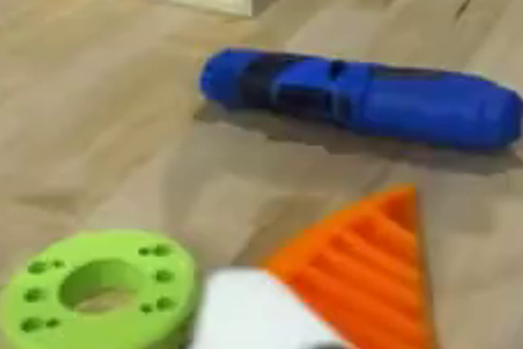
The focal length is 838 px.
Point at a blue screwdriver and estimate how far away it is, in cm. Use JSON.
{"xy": [360, 102], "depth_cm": 50.6}
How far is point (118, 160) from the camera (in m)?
0.506
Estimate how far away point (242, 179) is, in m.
0.491
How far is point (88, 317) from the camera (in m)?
0.367
